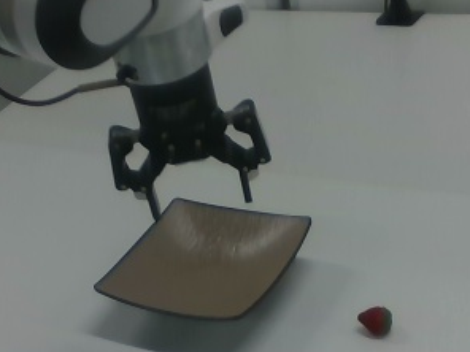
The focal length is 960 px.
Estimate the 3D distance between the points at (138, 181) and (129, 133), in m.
0.050
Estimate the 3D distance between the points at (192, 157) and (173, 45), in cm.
14.0
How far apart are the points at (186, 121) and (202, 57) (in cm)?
6.0
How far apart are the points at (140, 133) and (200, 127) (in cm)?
5.6
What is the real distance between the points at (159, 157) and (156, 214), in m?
0.073
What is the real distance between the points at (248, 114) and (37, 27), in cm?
24.5
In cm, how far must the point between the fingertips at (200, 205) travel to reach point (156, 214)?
4.6
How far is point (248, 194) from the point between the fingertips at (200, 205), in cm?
5.1
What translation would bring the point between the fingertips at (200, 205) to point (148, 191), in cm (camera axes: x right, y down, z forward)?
-5.1, -1.4, -2.5
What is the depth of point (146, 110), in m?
0.853
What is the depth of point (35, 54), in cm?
73.4
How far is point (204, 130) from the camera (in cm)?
89.0
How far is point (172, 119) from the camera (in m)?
0.851
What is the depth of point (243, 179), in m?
0.927
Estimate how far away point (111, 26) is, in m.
0.724
